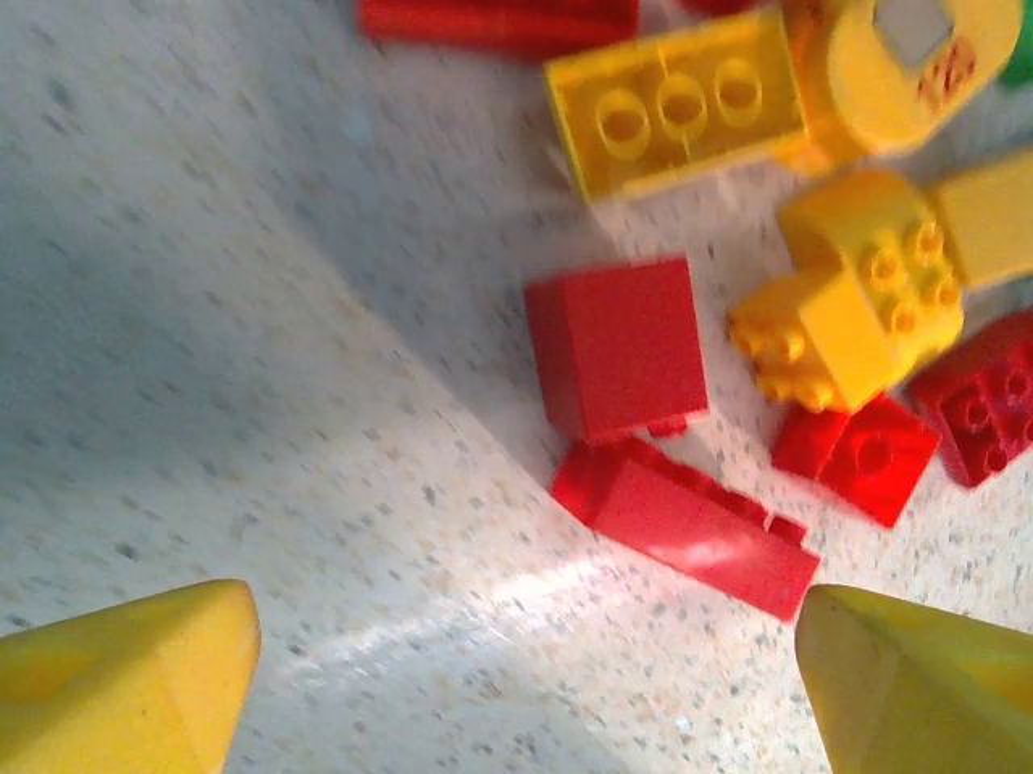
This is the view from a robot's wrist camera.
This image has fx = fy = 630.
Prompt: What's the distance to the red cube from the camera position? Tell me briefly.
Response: Around 14.1 cm.

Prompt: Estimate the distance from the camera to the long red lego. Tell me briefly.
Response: 15.4 cm.

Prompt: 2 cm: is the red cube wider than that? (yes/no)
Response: Yes

